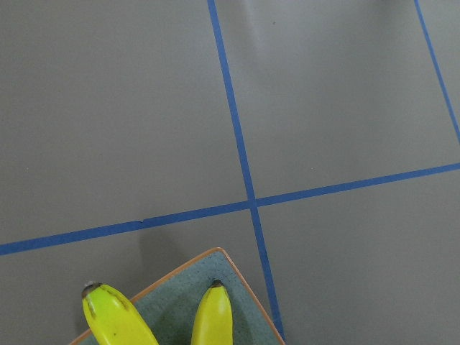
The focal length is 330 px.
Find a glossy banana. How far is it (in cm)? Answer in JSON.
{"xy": [213, 326], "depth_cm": 28.8}
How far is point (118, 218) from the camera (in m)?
0.36
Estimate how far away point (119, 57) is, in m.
0.39
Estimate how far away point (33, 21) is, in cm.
36.9
